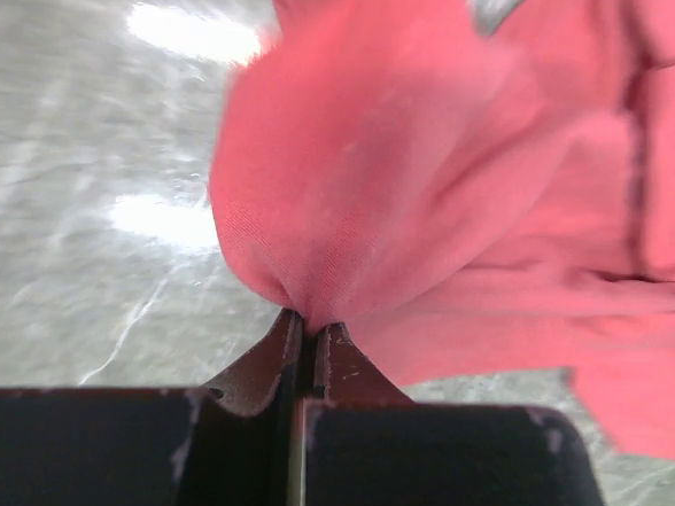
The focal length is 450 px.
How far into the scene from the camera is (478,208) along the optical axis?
0.905 ft

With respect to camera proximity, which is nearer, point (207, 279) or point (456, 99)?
point (456, 99)

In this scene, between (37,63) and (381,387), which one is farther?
(37,63)

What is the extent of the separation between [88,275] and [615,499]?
0.507 meters

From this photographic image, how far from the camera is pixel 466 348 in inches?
13.36

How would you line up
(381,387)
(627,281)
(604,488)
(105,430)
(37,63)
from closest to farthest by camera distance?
(105,430), (381,387), (37,63), (627,281), (604,488)

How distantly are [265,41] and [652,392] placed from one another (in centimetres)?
40.6

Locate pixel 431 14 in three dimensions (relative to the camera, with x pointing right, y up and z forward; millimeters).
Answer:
(51, 131, 247)

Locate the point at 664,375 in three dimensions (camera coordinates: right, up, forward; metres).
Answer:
(0.273, -0.103, 0.371)

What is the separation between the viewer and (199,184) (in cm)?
28.1

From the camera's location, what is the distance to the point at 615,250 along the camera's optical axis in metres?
0.322

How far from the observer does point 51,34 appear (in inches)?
9.64

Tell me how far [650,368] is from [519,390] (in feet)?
0.363

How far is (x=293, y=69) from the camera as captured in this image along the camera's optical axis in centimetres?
24.6

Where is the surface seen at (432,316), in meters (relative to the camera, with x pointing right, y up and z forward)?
(0.069, -0.046, 0.327)

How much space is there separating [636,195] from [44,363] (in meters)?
0.424

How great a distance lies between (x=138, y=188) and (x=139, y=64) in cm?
7.2

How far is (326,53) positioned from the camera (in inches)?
9.68

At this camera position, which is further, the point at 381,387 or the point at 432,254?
the point at 432,254

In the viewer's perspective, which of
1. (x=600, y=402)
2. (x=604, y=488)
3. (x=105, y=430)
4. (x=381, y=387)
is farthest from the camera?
(x=604, y=488)

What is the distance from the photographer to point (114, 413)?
0.106 ft

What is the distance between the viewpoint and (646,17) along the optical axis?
27.1cm

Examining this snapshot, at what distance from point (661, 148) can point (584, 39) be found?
8.6cm
